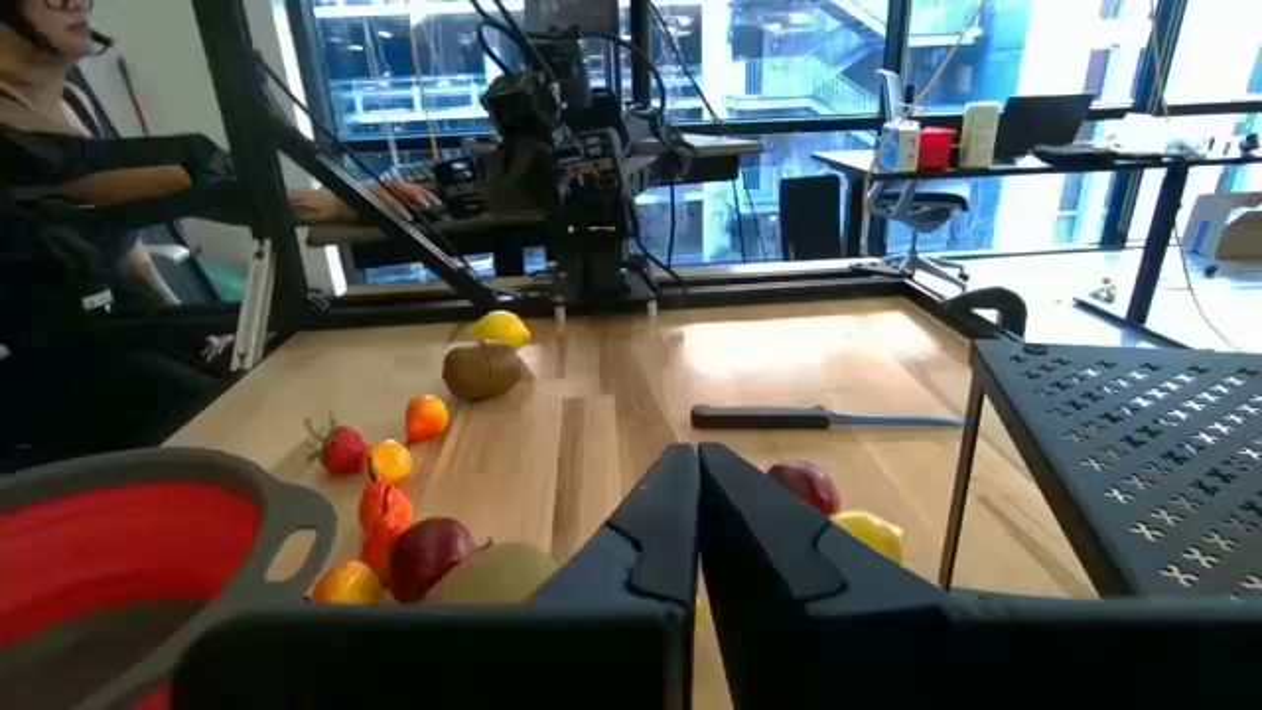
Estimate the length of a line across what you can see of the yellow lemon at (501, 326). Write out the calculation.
Physical size ≈ 5.0 cm
Opposite edges: (475, 321), (529, 333)
Apparent size = √((529 - 475)² + (333 - 321)²) = 55 px
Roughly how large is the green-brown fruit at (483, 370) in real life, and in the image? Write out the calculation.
Physical size ≈ 6.6 cm
Opposite edges: (444, 370), (523, 370)
Apparent size = 523 - 444 = 79 px
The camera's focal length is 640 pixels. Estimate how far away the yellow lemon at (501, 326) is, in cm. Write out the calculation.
Depth = focal length × physical size / apparent size = 640 × 5.0 / 55 = 58.2 cm
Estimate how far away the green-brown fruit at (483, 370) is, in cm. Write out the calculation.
Depth = focal length × physical size / apparent size = 640 × 6.6 / 79 = 53.5 cm
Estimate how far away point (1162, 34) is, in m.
3.478
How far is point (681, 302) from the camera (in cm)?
76.8
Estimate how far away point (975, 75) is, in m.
3.552
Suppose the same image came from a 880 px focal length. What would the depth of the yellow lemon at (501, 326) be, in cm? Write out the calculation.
Depth = focal length × physical size / apparent size = 880 × 5.0 / 55 = 80.0 cm
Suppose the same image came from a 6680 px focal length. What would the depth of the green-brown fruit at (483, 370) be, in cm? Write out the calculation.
Depth = focal length × physical size / apparent size = 6680 × 6.6 / 79 = 558.1 cm
